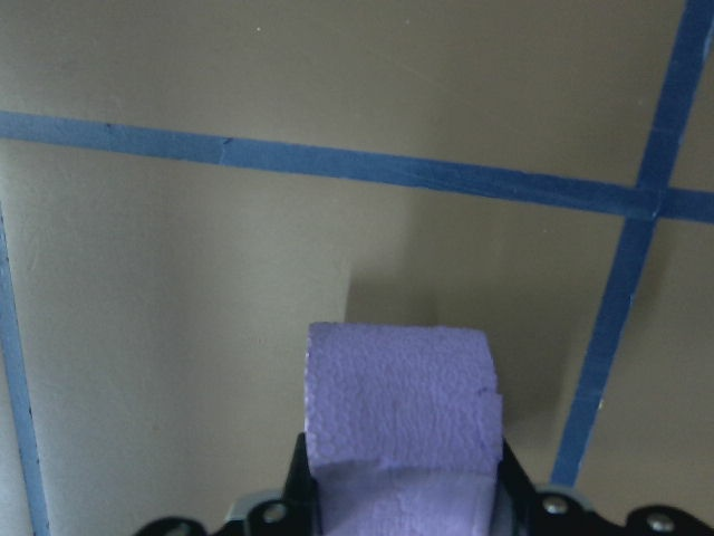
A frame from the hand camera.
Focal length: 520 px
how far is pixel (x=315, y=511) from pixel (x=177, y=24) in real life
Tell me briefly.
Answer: Somewhere around 6.1 in.
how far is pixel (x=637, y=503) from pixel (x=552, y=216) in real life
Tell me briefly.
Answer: Somewhere around 4.8 in.
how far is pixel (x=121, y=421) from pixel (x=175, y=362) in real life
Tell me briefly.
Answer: Somewhere around 1.7 in.
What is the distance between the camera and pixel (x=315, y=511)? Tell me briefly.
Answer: Roughly 5.2 in from the viewpoint.
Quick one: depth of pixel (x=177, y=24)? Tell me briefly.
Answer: Maybe 6.6 in.
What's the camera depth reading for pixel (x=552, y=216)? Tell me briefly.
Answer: About 6.7 in from the camera.
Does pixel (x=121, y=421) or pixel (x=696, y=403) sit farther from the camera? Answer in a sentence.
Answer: The more distant is pixel (x=121, y=421).
